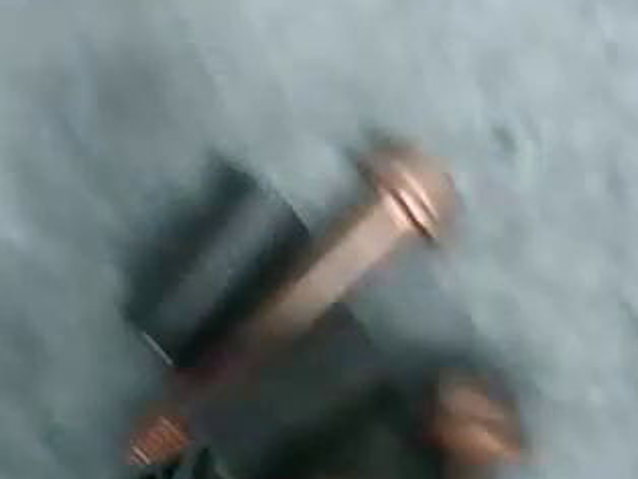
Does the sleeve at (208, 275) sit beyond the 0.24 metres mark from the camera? no
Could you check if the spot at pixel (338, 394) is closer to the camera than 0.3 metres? yes
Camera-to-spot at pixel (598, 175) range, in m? 0.167 metres
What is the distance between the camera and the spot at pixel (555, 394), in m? 0.157 metres
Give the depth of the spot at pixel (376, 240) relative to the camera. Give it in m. 0.163 metres
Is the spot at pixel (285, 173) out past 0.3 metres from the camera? no
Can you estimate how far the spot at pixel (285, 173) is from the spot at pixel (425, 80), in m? 0.032 metres
